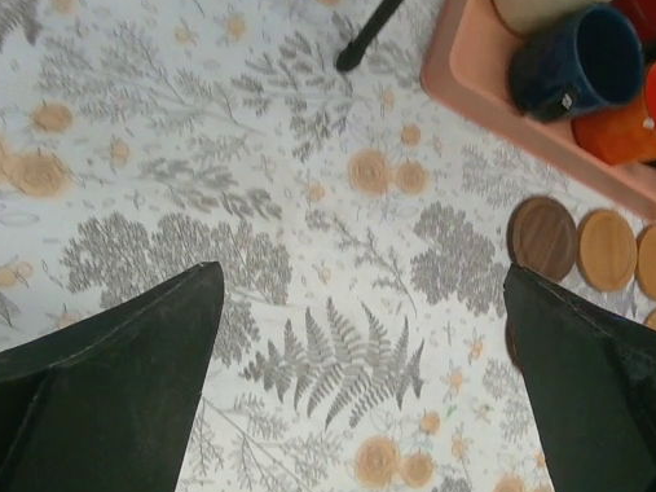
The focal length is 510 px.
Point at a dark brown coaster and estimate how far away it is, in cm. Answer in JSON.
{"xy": [541, 225], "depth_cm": 50.4}
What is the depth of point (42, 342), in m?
0.087
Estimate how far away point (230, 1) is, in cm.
39.3
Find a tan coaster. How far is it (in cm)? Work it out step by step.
Location: (607, 254)
Opposite edges: (607, 210), (607, 291)
Apparent size = 291 − 210 = 81 px
Real size ≈ 8.8 cm
Distance from the camera = focal length × real size ÷ apparent size = 510 × 8.8 ÷ 81 = 55.4 cm
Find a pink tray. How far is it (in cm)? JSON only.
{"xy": [472, 48], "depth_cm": 47.2}
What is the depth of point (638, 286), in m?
0.567
